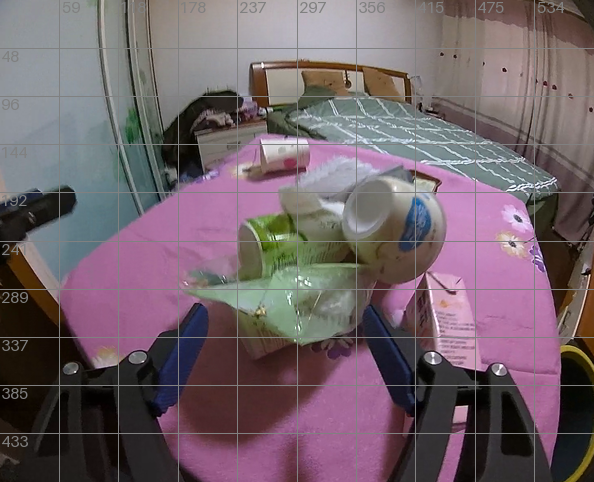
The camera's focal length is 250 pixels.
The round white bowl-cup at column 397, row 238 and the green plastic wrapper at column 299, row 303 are 8.8 centimetres apart.
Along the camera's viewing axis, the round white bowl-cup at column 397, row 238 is 17.1 centimetres out.
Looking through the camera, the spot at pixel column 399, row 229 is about 16.9 centimetres away.
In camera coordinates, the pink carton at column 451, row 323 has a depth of 14.3 centimetres.
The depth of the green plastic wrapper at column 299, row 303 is 13.4 centimetres.
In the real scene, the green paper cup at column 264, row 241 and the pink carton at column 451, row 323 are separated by 15.0 centimetres, point to point.
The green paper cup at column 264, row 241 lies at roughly 19.0 centimetres from the camera.
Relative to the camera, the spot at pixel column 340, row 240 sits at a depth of 21.9 centimetres.
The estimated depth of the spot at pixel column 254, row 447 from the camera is 12.3 centimetres.
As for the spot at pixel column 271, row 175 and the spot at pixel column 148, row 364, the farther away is the spot at pixel column 271, row 175.
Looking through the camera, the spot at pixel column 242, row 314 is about 15.7 centimetres away.
